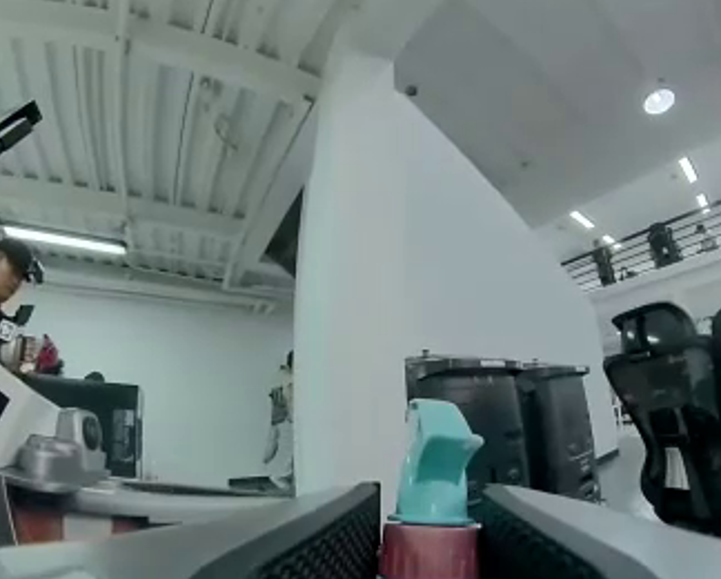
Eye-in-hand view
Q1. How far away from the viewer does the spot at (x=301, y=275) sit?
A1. about 1.14 m

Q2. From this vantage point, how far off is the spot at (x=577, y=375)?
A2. about 1.64 m

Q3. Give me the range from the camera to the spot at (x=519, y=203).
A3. about 6.64 m

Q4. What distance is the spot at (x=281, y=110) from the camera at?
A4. about 2.01 m

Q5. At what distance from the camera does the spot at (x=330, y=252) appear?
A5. about 0.96 m

